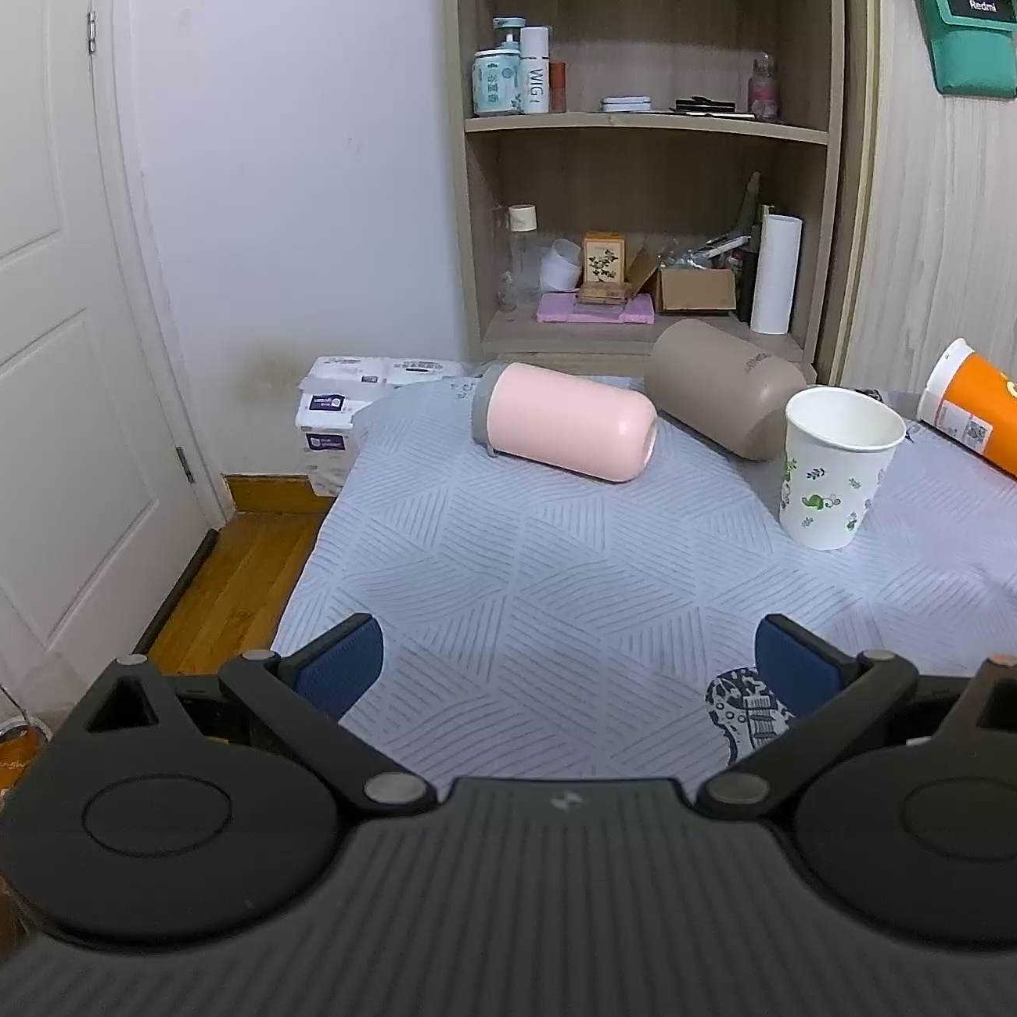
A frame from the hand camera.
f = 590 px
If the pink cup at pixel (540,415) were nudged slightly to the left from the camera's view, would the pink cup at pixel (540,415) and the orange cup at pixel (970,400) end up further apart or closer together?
Further apart
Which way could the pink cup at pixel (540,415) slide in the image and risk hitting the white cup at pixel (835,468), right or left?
Right
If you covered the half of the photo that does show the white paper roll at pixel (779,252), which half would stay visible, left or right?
Left
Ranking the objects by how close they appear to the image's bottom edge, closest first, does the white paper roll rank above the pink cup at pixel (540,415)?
No
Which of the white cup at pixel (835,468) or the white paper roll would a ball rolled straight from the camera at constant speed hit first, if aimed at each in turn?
The white cup
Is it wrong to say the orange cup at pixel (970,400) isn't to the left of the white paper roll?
No
